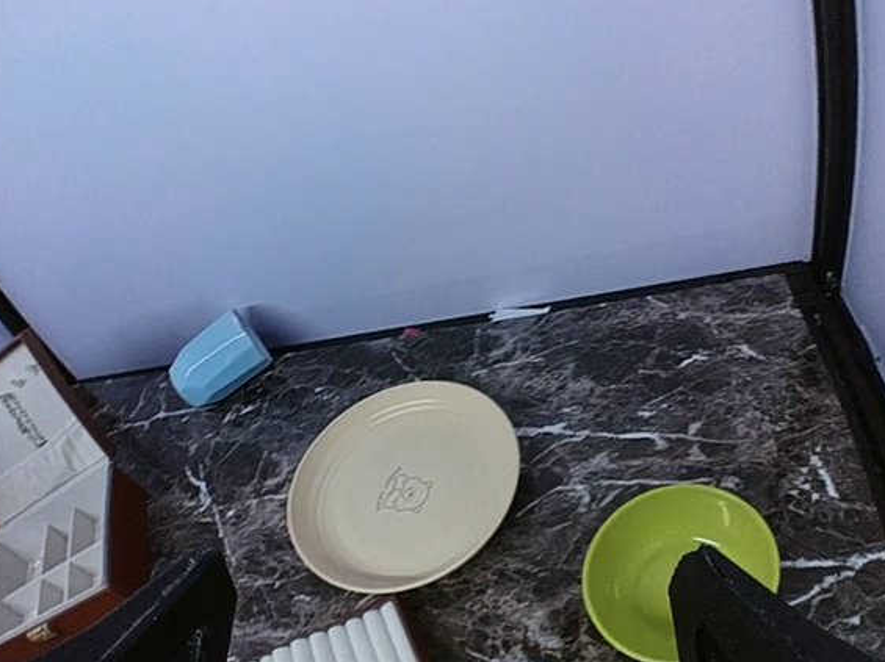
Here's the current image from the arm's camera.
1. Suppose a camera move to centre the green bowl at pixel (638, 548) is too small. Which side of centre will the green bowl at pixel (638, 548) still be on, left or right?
Right.
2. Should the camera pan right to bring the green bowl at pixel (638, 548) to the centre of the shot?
Yes.
